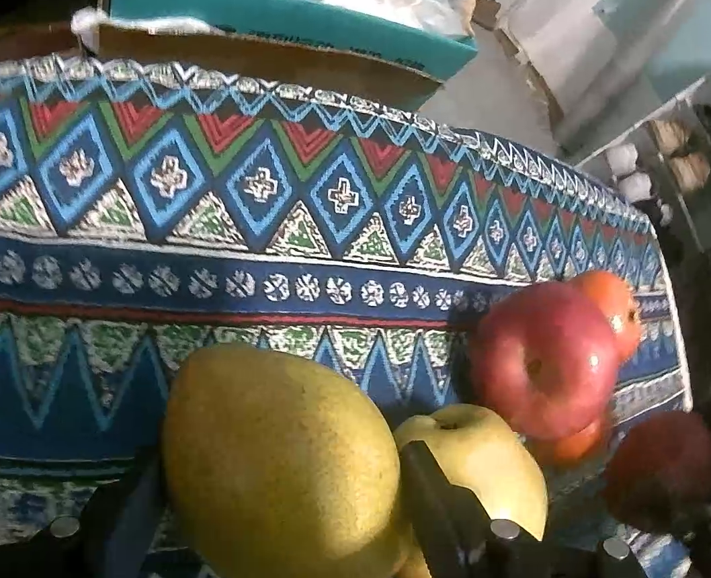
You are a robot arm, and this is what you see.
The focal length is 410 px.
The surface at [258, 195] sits 15.9cm from the camera.
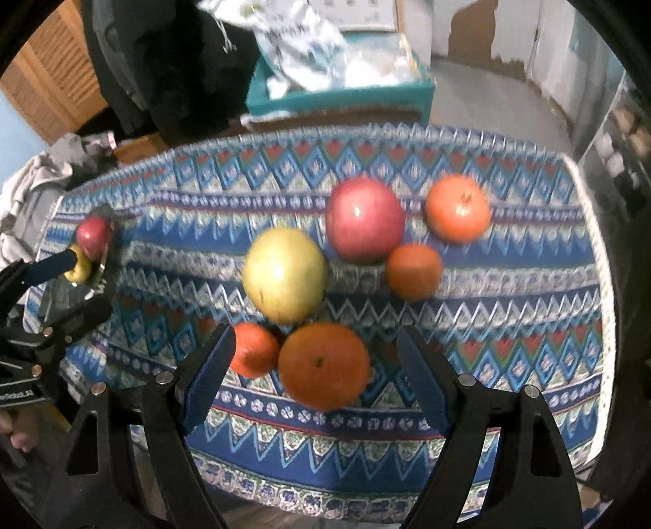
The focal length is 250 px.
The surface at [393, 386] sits 18.4cm from the camera.
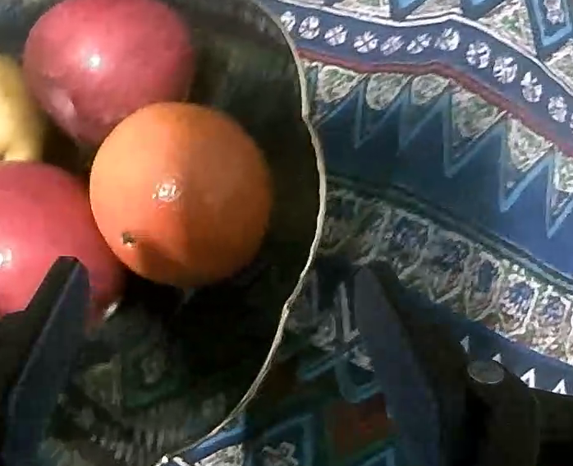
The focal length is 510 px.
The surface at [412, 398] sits 8.5cm from the camera.
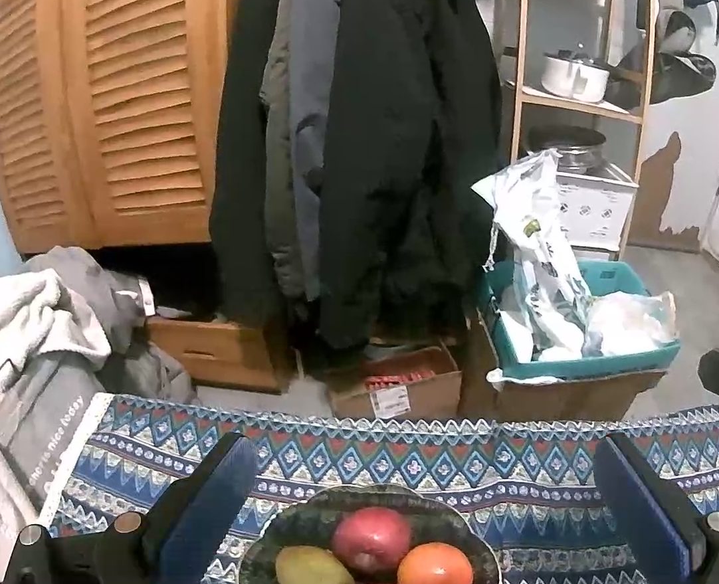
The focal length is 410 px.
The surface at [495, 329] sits 65.9cm from the camera.
